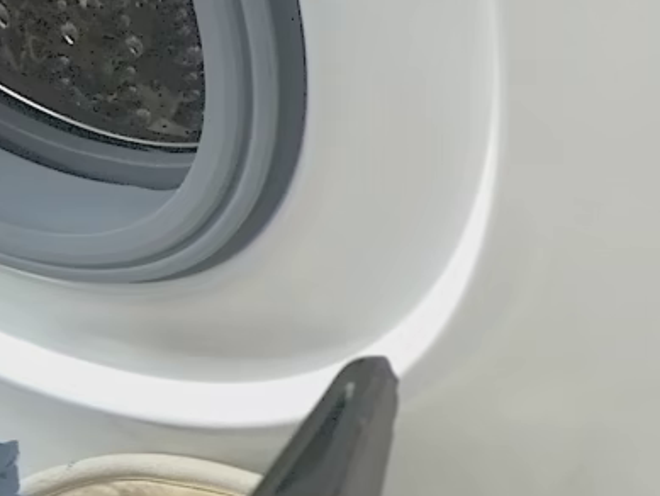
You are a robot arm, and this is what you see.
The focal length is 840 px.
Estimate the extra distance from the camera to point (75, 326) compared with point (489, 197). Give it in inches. 8.9
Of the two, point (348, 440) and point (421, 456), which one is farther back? point (421, 456)
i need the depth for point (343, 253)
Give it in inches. 12.8
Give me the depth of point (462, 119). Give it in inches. 9.6
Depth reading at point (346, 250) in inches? 12.7
